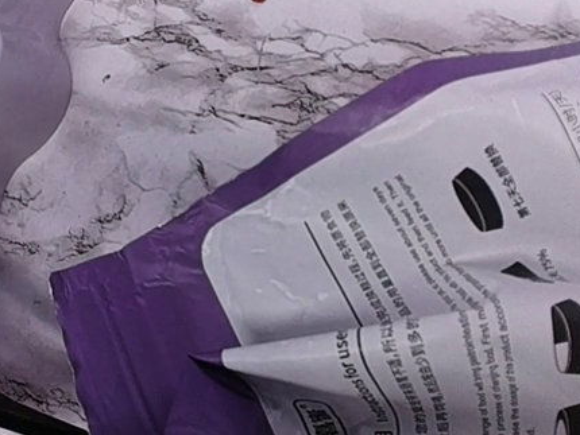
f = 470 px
(1) Could you estimate how far point (154, 287) is from the camera? Give it in centimeters. Round it. Spell it out.
Solution: thirteen centimetres
(2) camera to point (112, 204) longer than camera to point (495, 404)?
Solution: yes
(3) Compute the depth of point (34, 57) in camera coordinates. Give it in centimeters. Round it. Spell it out.
Solution: twenty-one centimetres
(4) camera to point (538, 314) distance pls
Give it in centimeters. Round it. Spell it out.
Solution: nine centimetres
(5) Do you think point (132, 195) or point (118, 387) is closer to the camera?
Solution: point (118, 387)
(6) what's the real distance point (132, 195) to point (495, 404)
Give it in centimeters. Round it. Spell it out.
Solution: eighteen centimetres
